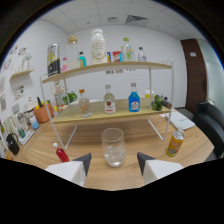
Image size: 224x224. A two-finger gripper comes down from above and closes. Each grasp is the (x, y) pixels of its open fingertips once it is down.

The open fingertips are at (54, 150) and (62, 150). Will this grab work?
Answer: Yes

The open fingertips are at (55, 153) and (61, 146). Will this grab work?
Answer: Yes

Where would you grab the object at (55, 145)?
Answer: [[54, 152], [62, 147]]

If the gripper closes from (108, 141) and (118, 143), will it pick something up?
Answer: No

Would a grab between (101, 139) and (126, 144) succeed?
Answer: Yes

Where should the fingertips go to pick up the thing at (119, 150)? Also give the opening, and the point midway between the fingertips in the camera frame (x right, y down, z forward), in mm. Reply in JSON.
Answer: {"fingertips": [[99, 143], [127, 140]], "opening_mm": 84, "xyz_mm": [3, 87, 247]}

